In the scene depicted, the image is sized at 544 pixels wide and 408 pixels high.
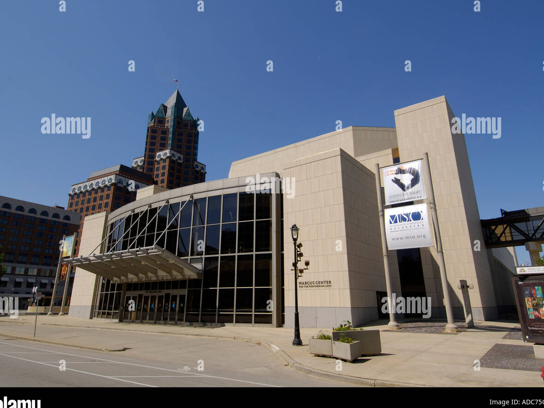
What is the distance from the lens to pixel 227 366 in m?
12.0

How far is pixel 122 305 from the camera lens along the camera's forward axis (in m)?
32.8

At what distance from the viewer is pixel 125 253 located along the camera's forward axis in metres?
26.8

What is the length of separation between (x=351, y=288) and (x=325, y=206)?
20.6ft

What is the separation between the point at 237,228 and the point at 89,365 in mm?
16934

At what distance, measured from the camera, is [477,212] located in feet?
108

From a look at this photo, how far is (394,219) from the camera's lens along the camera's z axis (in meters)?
22.8

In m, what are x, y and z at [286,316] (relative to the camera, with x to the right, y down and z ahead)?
(1.04, 8.21, 23.79)

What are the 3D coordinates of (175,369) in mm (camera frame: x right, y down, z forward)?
(-3318, 5665, 11114)

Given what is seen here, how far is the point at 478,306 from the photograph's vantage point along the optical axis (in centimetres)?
2618

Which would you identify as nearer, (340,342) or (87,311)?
(340,342)

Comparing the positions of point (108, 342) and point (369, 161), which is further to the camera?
point (369, 161)

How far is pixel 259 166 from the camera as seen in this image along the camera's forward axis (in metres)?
43.8

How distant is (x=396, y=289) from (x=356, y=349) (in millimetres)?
19544

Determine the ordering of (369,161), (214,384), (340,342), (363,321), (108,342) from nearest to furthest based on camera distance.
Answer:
(214,384), (340,342), (108,342), (363,321), (369,161)

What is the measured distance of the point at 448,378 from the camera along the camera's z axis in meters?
9.11

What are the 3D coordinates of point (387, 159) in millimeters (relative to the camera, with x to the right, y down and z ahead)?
(11492, -4426, 32706)

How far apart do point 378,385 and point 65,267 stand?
53671 mm

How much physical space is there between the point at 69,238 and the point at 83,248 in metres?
6.24

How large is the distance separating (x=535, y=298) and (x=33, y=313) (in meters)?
66.4

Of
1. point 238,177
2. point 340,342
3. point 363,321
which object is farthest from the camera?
point 238,177

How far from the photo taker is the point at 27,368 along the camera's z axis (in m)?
10.4
